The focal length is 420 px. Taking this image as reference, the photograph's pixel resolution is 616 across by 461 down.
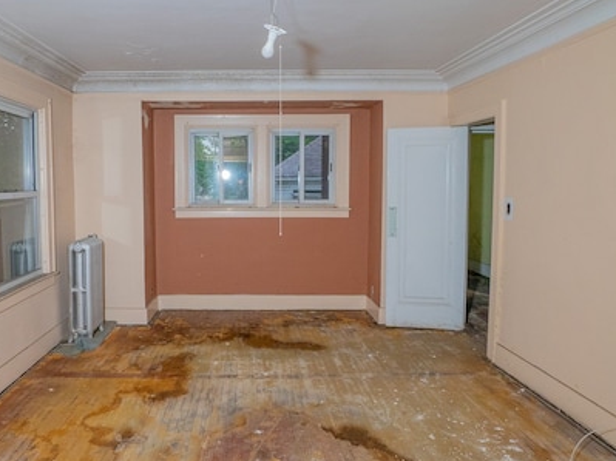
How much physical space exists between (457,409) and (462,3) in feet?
8.02

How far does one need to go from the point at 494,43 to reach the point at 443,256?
1900 mm

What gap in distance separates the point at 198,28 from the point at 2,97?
1.46 metres

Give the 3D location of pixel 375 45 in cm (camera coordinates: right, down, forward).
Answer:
(49, -137, 303)

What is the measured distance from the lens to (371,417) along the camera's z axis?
2.68 meters

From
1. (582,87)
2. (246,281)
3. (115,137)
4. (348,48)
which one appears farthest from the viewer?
(246,281)

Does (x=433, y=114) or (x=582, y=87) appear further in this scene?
(x=433, y=114)

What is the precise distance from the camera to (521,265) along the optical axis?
10.4 ft

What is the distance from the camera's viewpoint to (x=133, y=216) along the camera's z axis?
390 cm

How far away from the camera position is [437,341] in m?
3.94

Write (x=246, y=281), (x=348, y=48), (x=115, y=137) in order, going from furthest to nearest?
(x=246, y=281), (x=115, y=137), (x=348, y=48)

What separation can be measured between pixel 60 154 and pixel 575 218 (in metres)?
3.93

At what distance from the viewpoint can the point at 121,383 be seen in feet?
9.49

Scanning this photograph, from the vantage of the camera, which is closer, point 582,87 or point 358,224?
point 582,87

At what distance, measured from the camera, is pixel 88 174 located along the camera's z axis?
3.79 m

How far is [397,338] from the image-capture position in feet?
13.1

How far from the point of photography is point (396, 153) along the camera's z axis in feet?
13.2

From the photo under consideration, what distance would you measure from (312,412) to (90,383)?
5.15ft

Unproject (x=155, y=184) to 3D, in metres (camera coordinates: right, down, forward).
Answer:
(-1.69, -0.52, 4.38)

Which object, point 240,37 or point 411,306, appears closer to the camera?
point 240,37

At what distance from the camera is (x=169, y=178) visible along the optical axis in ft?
14.4

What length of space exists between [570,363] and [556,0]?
2.11 metres

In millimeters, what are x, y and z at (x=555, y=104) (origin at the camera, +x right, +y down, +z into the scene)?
(1539, -814, 2759)
